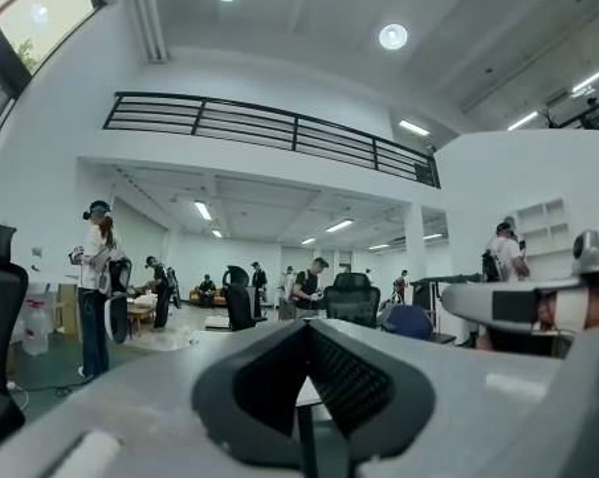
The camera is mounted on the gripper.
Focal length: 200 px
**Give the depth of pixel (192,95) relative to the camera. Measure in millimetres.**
2406

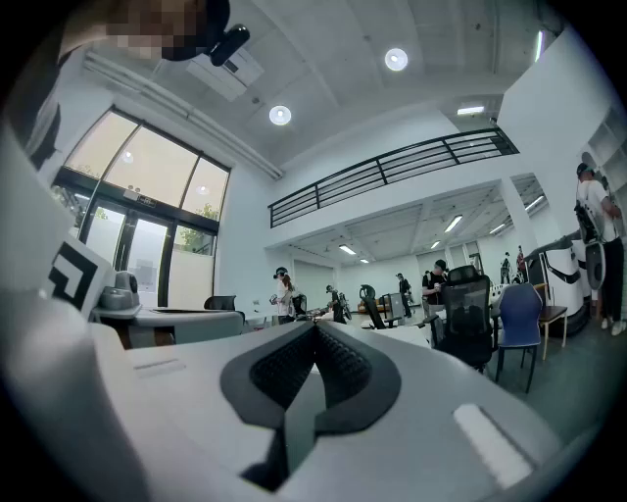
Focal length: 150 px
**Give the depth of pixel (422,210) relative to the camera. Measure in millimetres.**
2641

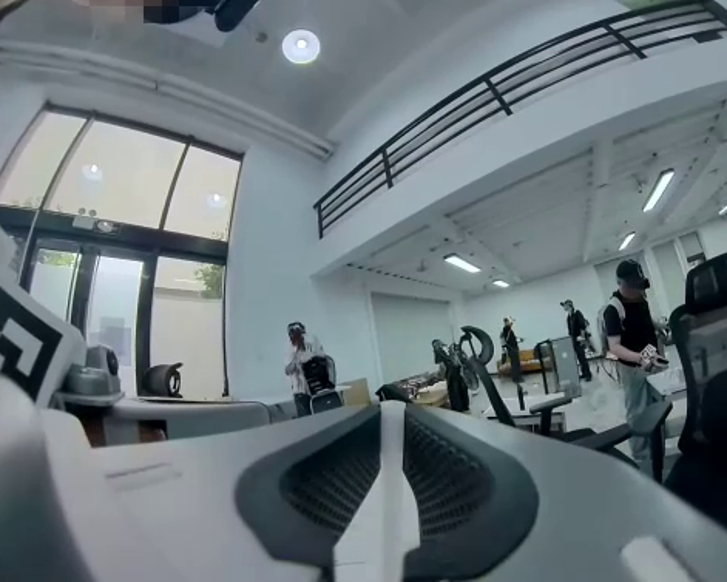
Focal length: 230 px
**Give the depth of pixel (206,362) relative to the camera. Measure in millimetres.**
2566

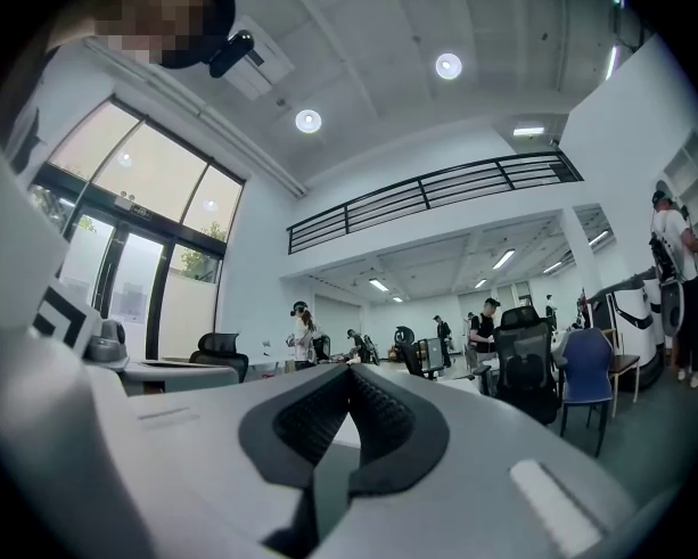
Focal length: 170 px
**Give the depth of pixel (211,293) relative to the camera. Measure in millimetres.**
2489

